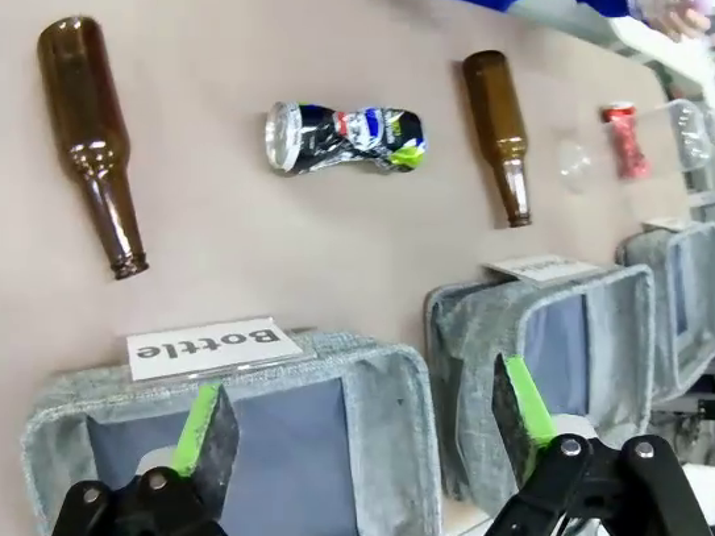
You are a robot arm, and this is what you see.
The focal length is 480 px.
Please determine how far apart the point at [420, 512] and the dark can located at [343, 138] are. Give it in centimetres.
Around 31.7 centimeters
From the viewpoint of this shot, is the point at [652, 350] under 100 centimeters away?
Yep
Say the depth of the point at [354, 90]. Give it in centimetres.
Around 43.4 centimeters
